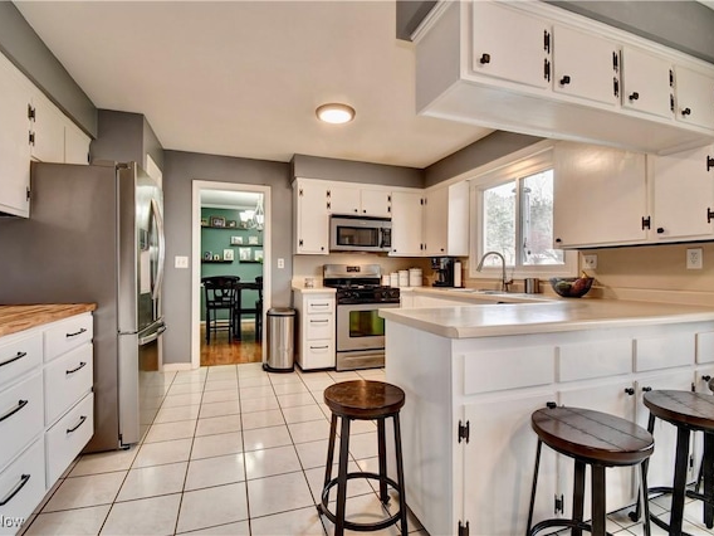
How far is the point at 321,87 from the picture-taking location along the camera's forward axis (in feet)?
8.64

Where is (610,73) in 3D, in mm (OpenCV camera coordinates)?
(1117, -856, 1598)

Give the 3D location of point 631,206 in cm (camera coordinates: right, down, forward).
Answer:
(166, -37, 219)

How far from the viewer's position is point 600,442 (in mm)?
1105

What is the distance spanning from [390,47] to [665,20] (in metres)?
1.34

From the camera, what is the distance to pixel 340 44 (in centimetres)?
215

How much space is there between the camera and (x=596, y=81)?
61.4 inches

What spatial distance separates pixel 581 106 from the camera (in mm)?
1553

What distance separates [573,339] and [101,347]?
2528 millimetres

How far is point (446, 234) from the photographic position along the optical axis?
415 centimetres

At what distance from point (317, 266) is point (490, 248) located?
81.7 inches

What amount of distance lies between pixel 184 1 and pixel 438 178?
327cm

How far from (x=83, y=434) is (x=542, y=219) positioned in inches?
146

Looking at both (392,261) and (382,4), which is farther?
(392,261)

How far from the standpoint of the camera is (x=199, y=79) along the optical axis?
2.55m

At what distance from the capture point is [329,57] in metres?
2.27

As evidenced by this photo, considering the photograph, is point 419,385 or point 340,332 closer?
point 419,385

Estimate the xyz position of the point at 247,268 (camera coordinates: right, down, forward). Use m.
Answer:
(-2.35, 0.01, 7.73)

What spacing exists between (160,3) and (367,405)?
218 centimetres

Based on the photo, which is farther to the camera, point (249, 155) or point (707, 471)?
point (249, 155)

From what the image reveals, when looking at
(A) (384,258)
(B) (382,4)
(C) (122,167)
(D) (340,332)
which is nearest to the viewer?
(B) (382,4)

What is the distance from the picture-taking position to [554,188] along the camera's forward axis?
2689mm

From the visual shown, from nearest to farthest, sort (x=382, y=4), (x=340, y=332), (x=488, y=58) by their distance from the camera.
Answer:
1. (x=488, y=58)
2. (x=382, y=4)
3. (x=340, y=332)
